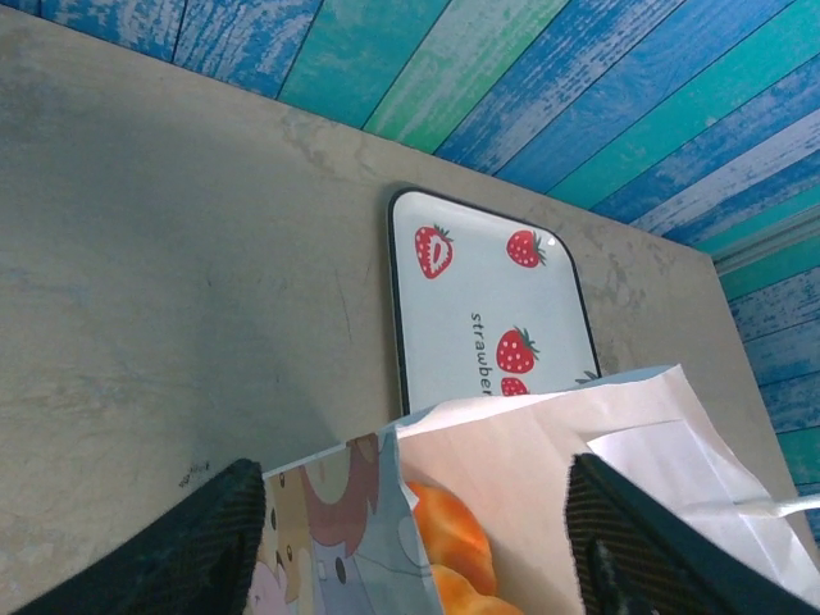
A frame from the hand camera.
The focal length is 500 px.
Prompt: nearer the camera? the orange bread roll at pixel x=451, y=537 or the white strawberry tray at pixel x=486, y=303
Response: The orange bread roll

